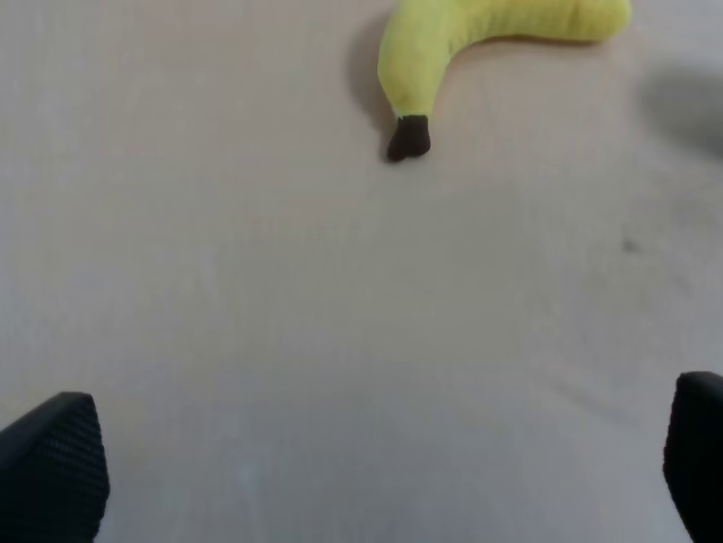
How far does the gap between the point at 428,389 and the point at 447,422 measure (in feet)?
0.065

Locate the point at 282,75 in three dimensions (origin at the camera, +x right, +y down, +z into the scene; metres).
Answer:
(-0.054, -0.129, 0.452)

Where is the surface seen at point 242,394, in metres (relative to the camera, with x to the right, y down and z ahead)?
(-0.065, 0.064, 0.367)

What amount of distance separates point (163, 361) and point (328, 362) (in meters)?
0.089

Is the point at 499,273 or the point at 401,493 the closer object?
the point at 401,493

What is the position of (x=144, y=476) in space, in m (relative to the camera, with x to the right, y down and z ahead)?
(-0.111, 0.102, 0.349)

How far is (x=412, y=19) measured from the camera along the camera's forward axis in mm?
408

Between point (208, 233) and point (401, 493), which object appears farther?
point (208, 233)

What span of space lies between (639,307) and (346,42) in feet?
0.826

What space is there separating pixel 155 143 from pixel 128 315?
0.113 metres

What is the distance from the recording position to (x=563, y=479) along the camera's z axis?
0.352 meters

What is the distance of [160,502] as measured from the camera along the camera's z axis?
34.4 centimetres

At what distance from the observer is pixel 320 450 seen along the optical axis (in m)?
0.356

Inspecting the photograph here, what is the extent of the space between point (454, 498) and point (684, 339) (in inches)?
6.12

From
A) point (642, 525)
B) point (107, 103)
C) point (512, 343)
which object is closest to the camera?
point (642, 525)

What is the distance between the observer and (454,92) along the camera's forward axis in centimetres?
44.9

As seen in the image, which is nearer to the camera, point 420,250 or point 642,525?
point 642,525

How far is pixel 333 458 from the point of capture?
1.163 ft

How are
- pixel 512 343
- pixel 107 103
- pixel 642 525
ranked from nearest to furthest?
pixel 642 525 → pixel 512 343 → pixel 107 103

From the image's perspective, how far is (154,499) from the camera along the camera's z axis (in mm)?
345

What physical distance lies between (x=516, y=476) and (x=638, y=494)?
0.061 m

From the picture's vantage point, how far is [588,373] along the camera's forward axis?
0.375 meters

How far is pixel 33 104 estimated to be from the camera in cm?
43.9
